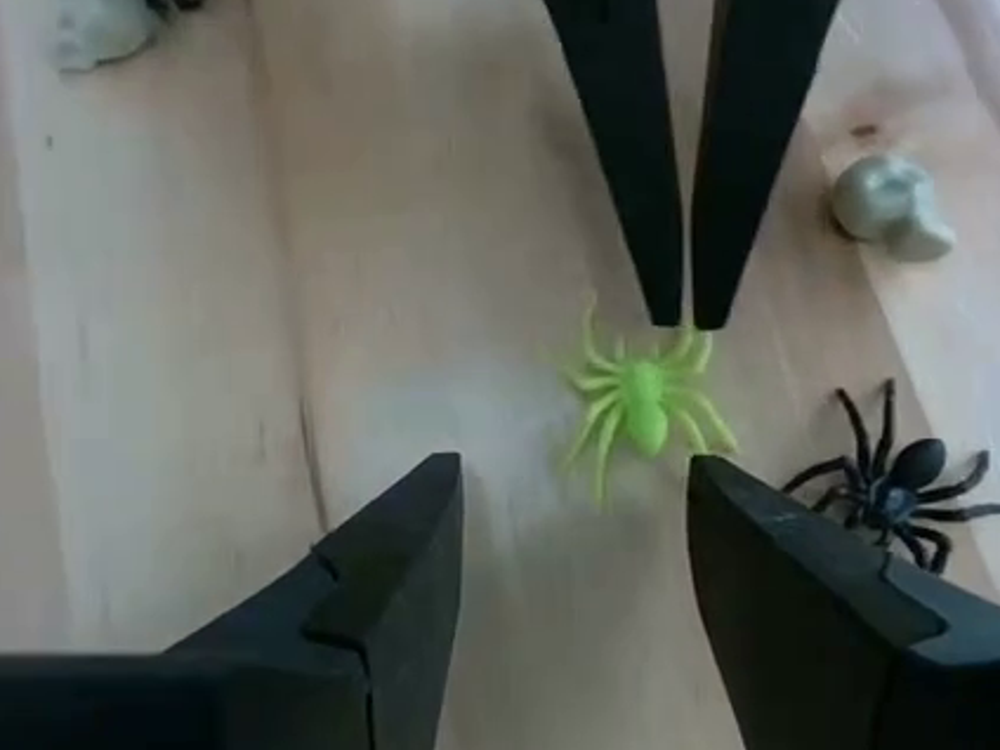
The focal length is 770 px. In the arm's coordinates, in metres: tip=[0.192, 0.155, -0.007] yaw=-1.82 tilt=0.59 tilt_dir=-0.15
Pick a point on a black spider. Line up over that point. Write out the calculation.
Black spider: pixel (897, 479)
Going straight down, the gripper lands at: (590, 502)
Gap right in the image ≈ 0.046 m
Gap up in the image ≈ 0.003 m
Image right, in the arm's axes = (cos(yaw), sin(yaw)) = (cos(-1.82), sin(-1.82)) = (-0.247, -0.969)
Image up, in the arm's axes = (-sin(yaw), cos(yaw)) = (0.969, -0.247)
Move = gap right × image right + gap up × image up = 0.046 × (-0.247, -0.969) + 0.003 × (0.969, -0.247) = (-0.008, -0.045) m
Goal = tip + move = (0.192, 0.155) + (-0.008, -0.045) = (0.184, 0.110) m
Distance to move = √((-0.008)² + (-0.045)²) = 0.046 m
Lined up already (within 0.02 m)? 0.046 ≥ 0.02, so no
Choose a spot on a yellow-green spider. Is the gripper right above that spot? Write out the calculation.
Yellow-green spider: pixel (640, 402)
Going straight down, the gripper lands at: (590, 502)
Gap right in the image ≈ 0.008 m
Gap up in the image ≈ 0.016 m
Image right, in the arm's axes = (cos(yaw), sin(yaw)) = (cos(-1.82), sin(-1.82)) = (-0.247, -0.969)
Image up, in the arm's axes = (-sin(yaw), cos(yaw)) = (0.969, -0.247)
Move = gap right × image right + gap up × image up = 0.008 × (-0.247, -0.969) + 0.016 × (0.969, -0.247) = (0.014, -0.012) m
Goal = tip + move = (0.192, 0.155) + (0.014, -0.012) = (0.206, 0.143) m
Distance to move = √(0.014² + (-0.012)²) = 0.018 m
Lined up (within 0.02 m)? 0.018 < 0.02, so yes
